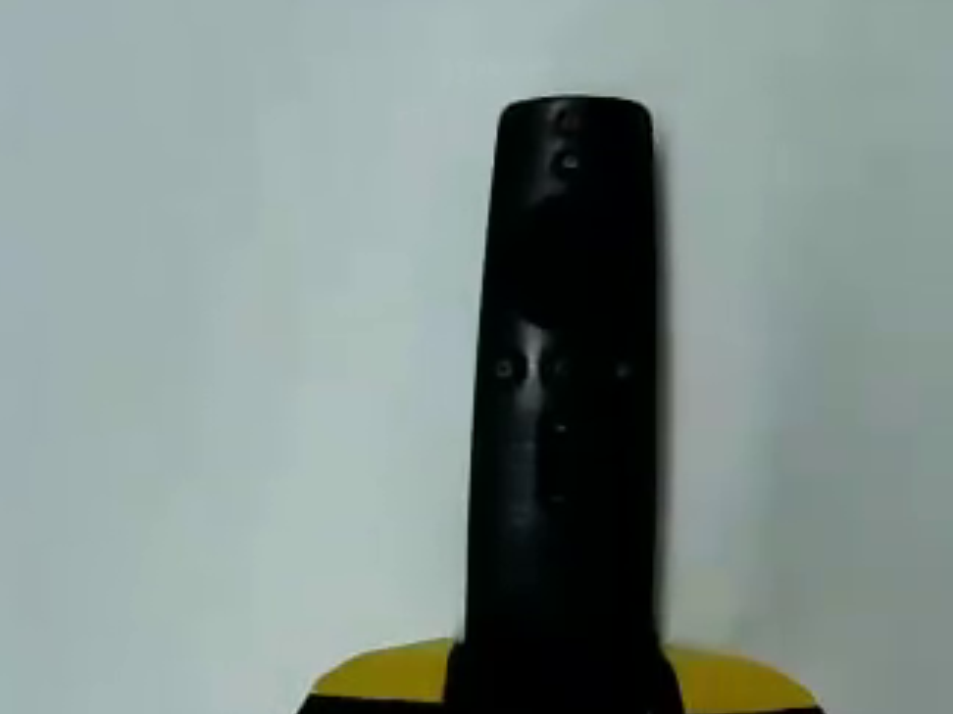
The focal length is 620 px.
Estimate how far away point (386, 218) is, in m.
0.15
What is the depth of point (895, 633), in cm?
11.8
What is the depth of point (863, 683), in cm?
11.6
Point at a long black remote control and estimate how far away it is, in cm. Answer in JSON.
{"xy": [557, 653], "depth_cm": 10.2}
